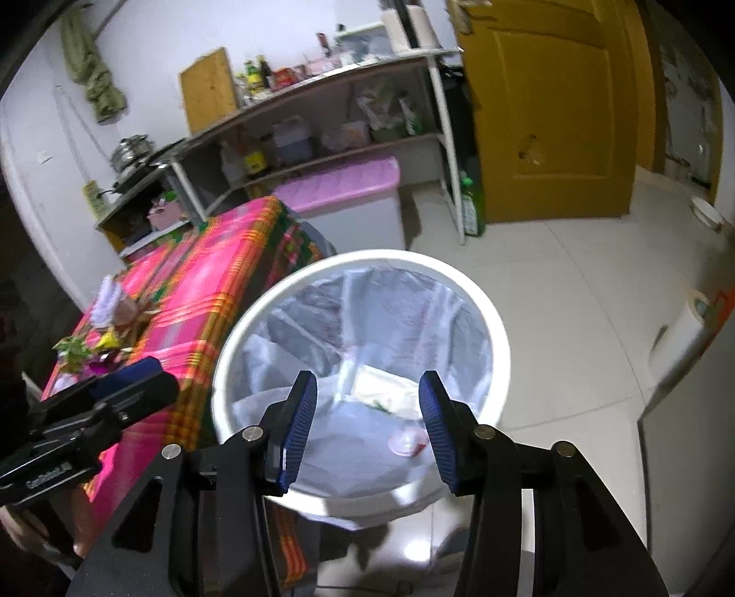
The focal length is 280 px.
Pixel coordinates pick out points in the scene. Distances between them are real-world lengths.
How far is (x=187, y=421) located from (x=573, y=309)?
93.7 centimetres

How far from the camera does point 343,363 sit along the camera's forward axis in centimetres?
36.6

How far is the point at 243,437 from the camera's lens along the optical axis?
74 millimetres

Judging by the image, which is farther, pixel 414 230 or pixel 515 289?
pixel 414 230

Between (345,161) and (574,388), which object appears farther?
(345,161)

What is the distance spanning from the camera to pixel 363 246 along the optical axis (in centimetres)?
102.4

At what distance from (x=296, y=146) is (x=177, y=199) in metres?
0.561

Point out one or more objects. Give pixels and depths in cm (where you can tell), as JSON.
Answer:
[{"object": "cup", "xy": [407, 442]}, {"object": "wrapper", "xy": [381, 391], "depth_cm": 31.6}]

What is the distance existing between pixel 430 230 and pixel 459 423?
3.819 ft

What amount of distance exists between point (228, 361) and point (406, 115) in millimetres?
1109

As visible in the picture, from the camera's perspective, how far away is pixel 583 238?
88.3 centimetres

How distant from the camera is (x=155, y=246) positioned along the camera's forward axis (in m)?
1.160

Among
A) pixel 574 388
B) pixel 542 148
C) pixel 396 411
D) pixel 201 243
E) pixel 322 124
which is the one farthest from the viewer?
pixel 322 124

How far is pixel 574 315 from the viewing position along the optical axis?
68.2cm

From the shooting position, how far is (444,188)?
1.253 meters

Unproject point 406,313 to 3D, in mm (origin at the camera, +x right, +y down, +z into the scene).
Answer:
(43, 5, 302)

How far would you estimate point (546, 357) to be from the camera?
0.630m

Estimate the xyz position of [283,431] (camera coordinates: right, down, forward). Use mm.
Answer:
(-26, 38, 79)
